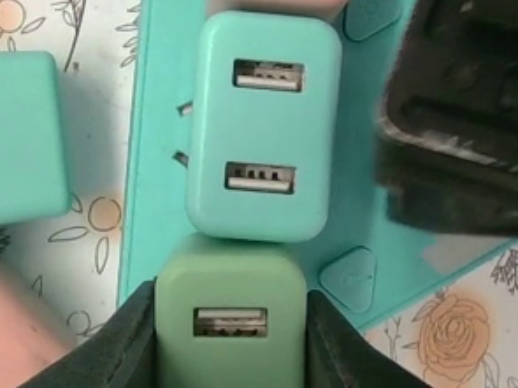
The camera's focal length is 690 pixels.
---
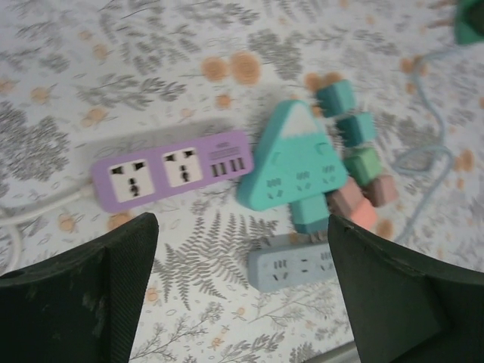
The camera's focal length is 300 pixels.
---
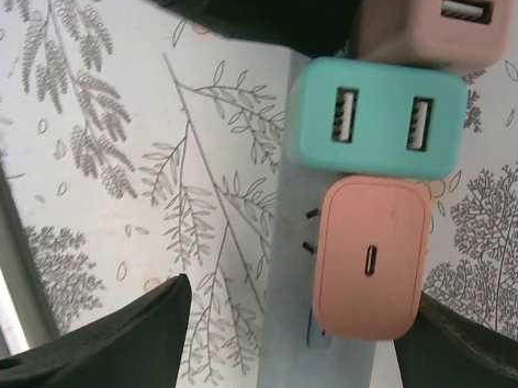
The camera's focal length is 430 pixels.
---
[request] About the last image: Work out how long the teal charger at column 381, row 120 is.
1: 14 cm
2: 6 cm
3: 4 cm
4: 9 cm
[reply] 3
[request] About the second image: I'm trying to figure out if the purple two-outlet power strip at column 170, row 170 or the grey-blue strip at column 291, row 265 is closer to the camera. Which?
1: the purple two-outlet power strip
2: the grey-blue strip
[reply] 1
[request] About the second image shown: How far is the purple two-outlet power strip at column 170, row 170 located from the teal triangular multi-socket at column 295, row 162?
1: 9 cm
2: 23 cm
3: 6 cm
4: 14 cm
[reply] 4
